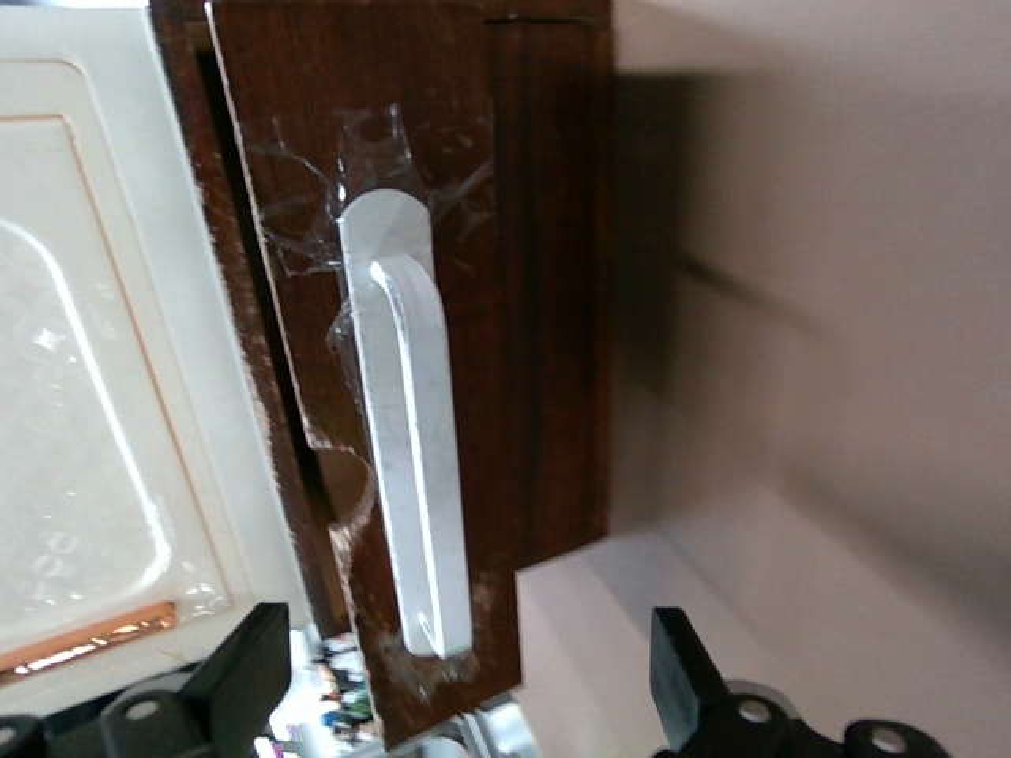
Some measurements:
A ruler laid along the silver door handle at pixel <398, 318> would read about 177 millimeters.
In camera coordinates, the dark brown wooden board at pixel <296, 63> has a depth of 177 millimeters.
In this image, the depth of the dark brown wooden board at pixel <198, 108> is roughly 257 millimeters.
